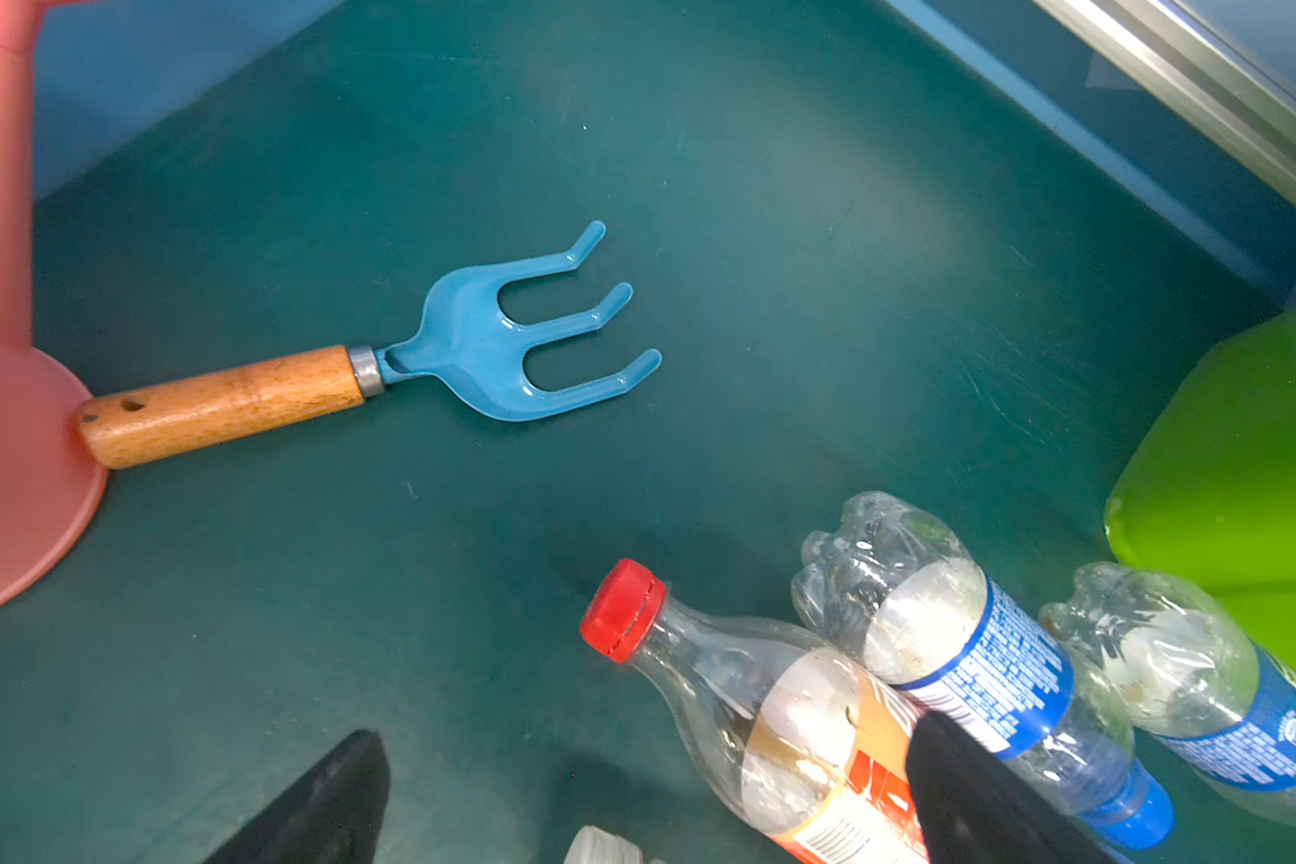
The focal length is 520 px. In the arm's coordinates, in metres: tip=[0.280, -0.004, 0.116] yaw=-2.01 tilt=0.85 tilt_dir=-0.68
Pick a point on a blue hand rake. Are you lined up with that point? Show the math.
Blue hand rake: at (502, 333)
Going straight down, the gripper lands at: (558, 692)
Error right in the picture ≈ -0.030 m
Error up in the picture ≈ 0.130 m
Picture right, in the arm's axes = (cos(yaw), sin(yaw)) = (cos(-2.01), sin(-2.01)) = (-0.425, -0.905)
Picture up, in the arm's axes = (-sin(yaw), cos(yaw)) = (0.905, -0.425)
Move = error right * picture right + error up * picture up = -0.030 * (-0.425, -0.905) + 0.130 * (0.905, -0.425) = (0.130, -0.028) m
Goal = tip + move = (0.280, -0.004) + (0.130, -0.028) = (0.410, -0.032) m
Length of the move = sqrt(0.130^2 + (-0.028)^2) = 0.133 m
Lined up (within 0.02 m)? 0.133 >= 0.02, so no
